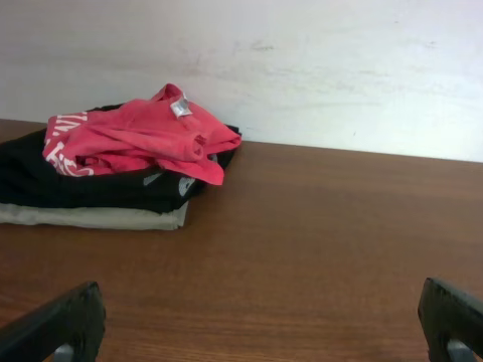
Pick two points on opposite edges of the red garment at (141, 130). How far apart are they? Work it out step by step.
Real span ≈ 27.3 cm
Endpoints: (48, 125), (240, 137)
Apparent span = √((240 - 48)² + (137 - 125)²) = 192 px
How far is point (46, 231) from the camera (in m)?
0.371
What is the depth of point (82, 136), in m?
0.406
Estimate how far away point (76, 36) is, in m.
0.562
